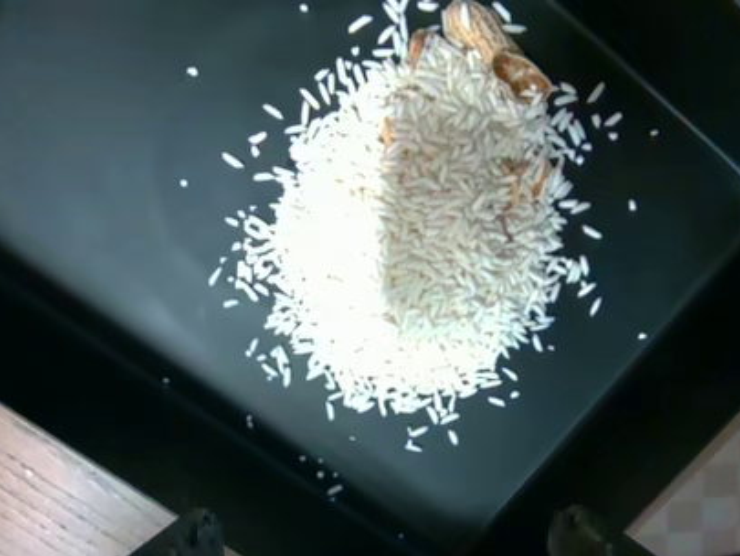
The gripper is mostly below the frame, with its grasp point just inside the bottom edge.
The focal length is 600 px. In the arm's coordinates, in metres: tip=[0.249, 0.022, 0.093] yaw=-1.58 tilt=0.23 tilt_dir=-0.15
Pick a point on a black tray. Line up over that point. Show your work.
Black tray: pixel (19, 121)
Spot straight below the gripper: (369, 363)
Offset right in the image ≈ -0.106 m
Offset up in the image ≈ 0.074 m
Image right, in the arm's axes = (cos(yaw), sin(yaw)) = (cos(-1.58), sin(-1.58)) = (-0.009, -1.000)
Image up, in the arm's axes = (-sin(yaw), cos(yaw)) = (1.000, -0.009)
Move = offset right · image right + offset up · image up = -0.106 · (-0.009, -1.000) + 0.074 · (1.000, -0.009) = (0.075, 0.105) m
New position = tip + move = (0.249, 0.022) + (0.075, 0.105) = (0.324, 0.127) m
Length of the move = √(0.075² + 0.105²) = 0.129 m
Already lined up (within 0.02 m)? 0.129 ≥ 0.02, so no
